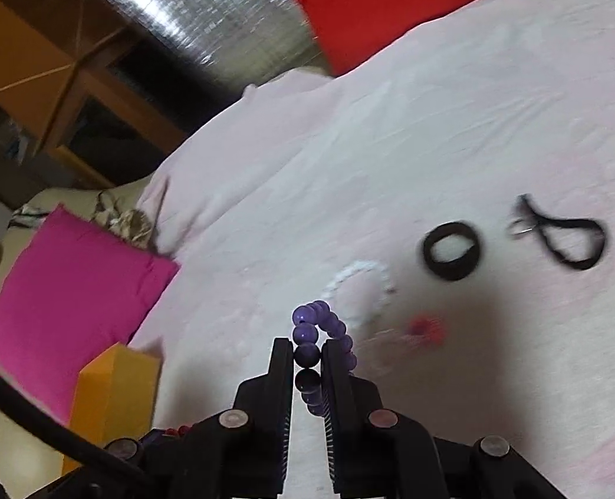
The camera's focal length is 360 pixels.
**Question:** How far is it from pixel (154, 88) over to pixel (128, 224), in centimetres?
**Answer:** Roughly 47.9 cm.

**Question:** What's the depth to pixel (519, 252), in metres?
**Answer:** Roughly 0.195 m.

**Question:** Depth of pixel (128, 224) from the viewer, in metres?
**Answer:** Maybe 0.643 m.

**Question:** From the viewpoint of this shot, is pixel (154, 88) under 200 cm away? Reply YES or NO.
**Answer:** YES

